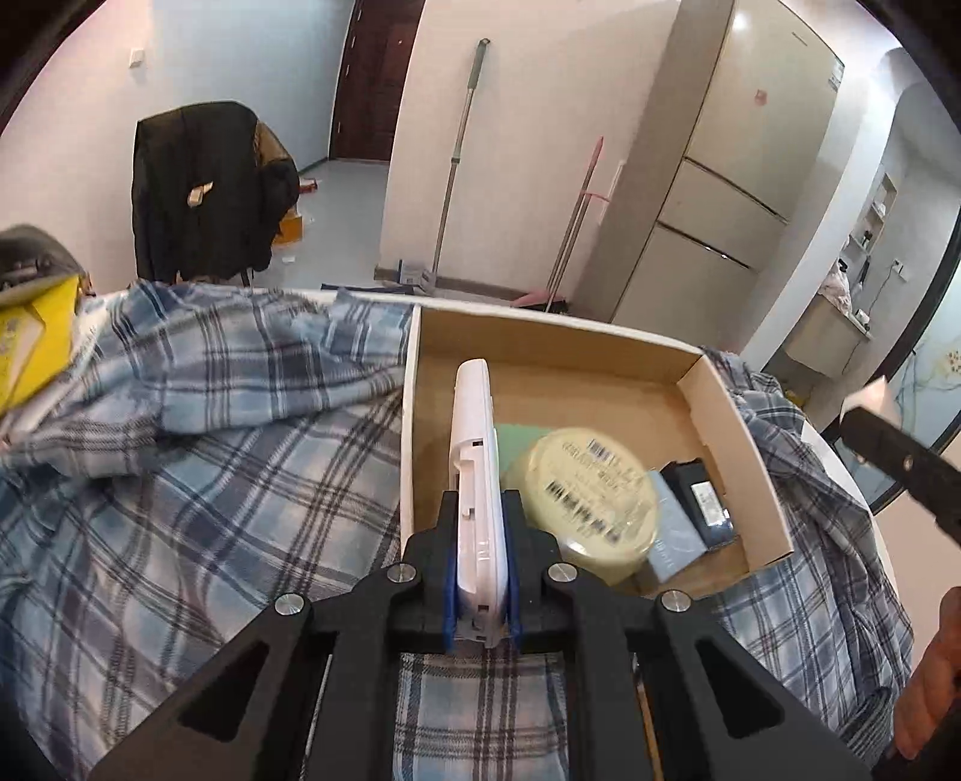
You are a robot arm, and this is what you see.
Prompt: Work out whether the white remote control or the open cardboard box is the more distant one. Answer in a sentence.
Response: When the white remote control and the open cardboard box are compared by camera distance, the farther is the open cardboard box.

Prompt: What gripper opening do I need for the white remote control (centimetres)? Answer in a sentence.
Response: The white remote control measures 1.2 cm across.

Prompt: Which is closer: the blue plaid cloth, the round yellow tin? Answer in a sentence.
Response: Comparing how far the blue plaid cloth and the round yellow tin are from the camera, the nearer is the round yellow tin.

